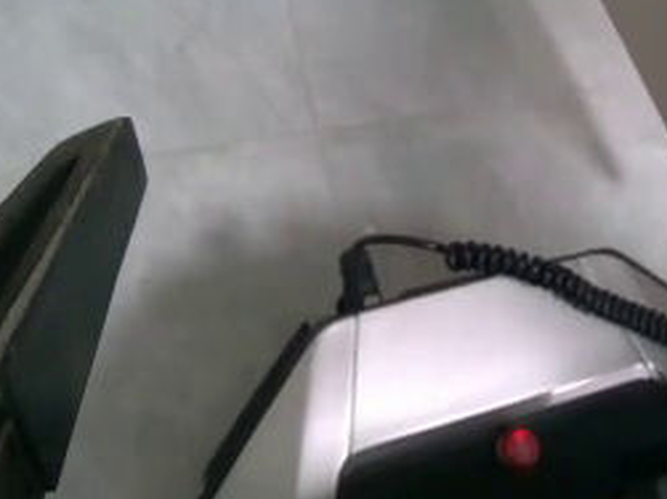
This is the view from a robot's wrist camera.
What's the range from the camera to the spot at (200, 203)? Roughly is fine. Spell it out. Eighty-four centimetres.
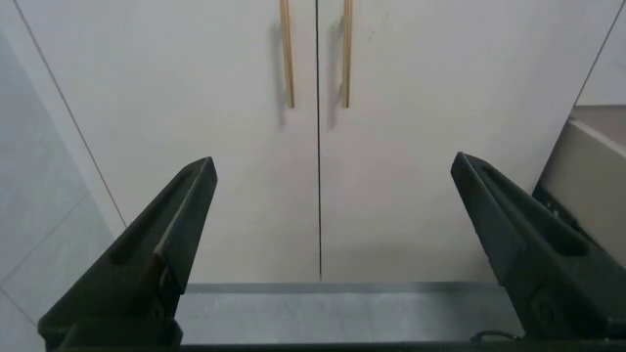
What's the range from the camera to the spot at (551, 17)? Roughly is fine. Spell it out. Forty-four centimetres.
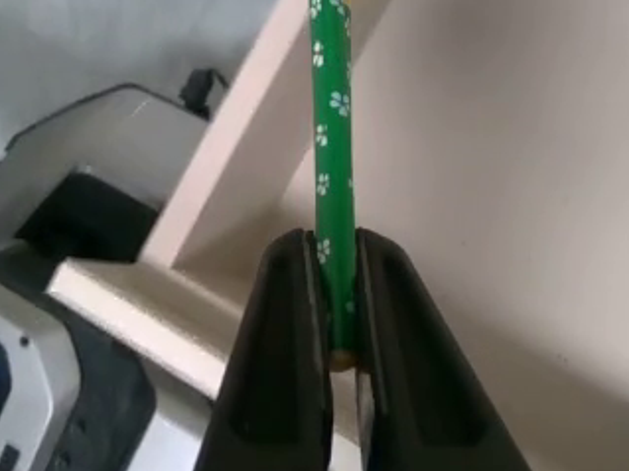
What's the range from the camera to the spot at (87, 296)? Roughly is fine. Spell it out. Thirty-two centimetres.
